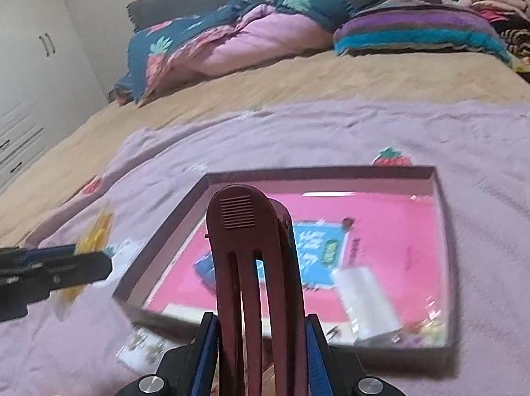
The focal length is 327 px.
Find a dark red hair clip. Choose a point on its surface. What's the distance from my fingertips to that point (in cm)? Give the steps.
Where the fingertips would meet: pixel (262, 332), depth ~ 12.9 cm
Dark red hair clip: pixel (257, 346), depth ~ 10.5 cm
Forward = object depth - fingertip depth = 10.5 - 12.9 = -2.4 cm
Right of the fingertips ~ -0.2 cm
Down from the fingertips ~ -0.2 cm
Total distance = sqrt(forward**2 + right**2 + down**2) = sqrt((-2.4)**2 + (-0.2)**2 + (-0.2)**2) = 2.4 cm
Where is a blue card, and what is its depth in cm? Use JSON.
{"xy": [319, 256], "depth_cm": 32.0}
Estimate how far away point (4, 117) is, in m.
1.693
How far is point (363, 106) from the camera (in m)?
0.563
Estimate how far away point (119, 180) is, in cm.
61.7
